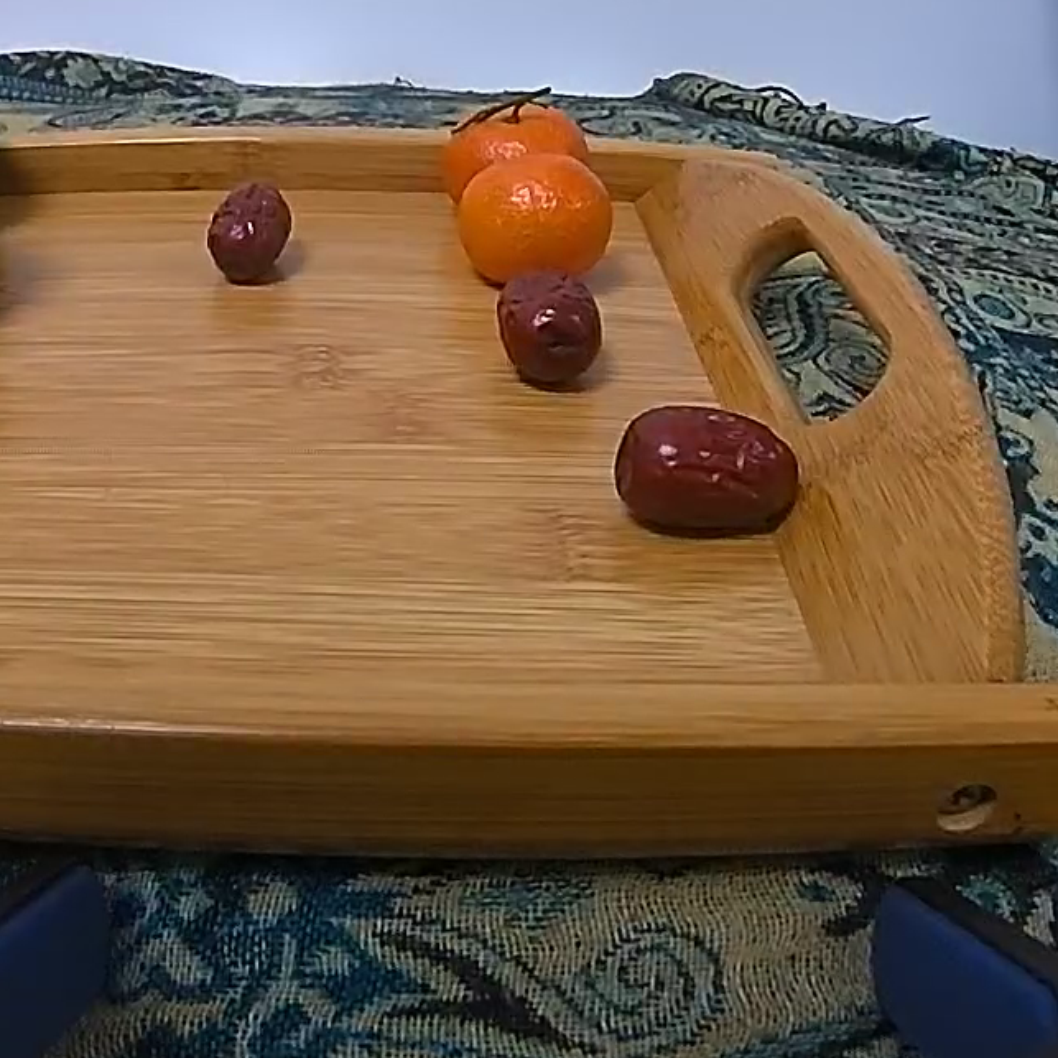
How much distance separates the camera from the wooden tray at (140, 547)? Report lengths in metres. -> 0.19
What distance is the dark purple round fruit at (552, 316) from the camera at? Report lengths in metres. -> 0.24
Could you tell me the width of the dark purple round fruit at (552, 316)? Report lengths in metres. -> 0.02
The wooden tray at (140, 547) and the dark purple round fruit at (552, 316): distance? Report lengths in metres. -> 0.09
